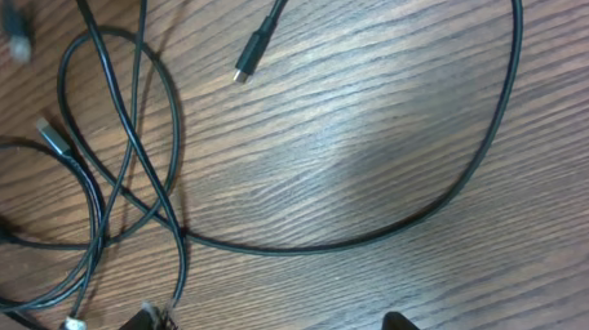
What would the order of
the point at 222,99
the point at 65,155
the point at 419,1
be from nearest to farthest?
the point at 419,1 < the point at 222,99 < the point at 65,155

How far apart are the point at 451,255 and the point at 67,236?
0.258 meters

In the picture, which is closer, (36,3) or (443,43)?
(443,43)

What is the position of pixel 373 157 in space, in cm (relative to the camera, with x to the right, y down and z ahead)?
(4.6, -0.4, 24.5)

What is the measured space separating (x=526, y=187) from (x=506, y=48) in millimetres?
76

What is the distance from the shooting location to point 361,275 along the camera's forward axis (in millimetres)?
256

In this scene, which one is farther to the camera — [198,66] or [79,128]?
[79,128]

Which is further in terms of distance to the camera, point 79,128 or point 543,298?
point 79,128

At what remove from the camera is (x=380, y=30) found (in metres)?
0.236

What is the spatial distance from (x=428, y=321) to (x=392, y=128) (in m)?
0.119

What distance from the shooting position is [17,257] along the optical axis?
304 millimetres

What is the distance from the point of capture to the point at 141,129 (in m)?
0.271

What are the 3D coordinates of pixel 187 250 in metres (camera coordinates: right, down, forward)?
(-0.071, 0.058, 0.276)

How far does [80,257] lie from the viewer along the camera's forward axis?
11.55 inches

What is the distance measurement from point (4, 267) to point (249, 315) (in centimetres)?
19.5

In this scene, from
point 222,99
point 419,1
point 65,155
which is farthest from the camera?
point 65,155

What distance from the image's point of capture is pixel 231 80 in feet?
0.838

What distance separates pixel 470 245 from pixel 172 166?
7.34 inches

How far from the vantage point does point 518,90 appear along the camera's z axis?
227 mm

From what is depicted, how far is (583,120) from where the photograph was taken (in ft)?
0.730

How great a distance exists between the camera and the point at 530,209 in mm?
233

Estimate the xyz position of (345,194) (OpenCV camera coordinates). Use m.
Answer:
(0.030, 0.017, 0.251)

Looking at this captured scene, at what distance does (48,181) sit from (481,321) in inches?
11.76
